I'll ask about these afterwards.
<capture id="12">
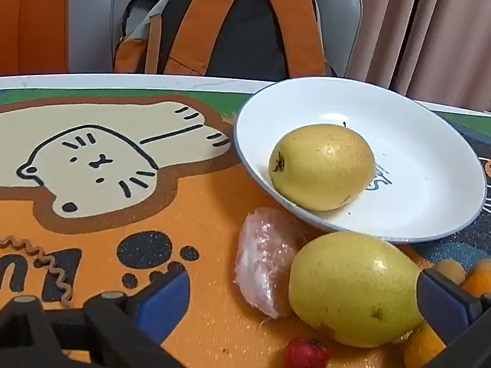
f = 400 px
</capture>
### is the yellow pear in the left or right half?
right

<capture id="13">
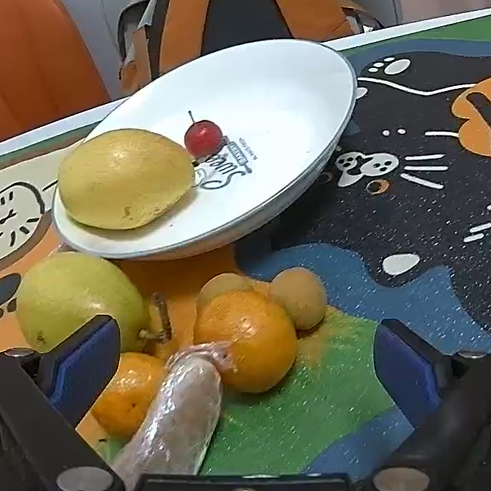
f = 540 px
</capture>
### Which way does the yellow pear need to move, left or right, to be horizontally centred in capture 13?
right

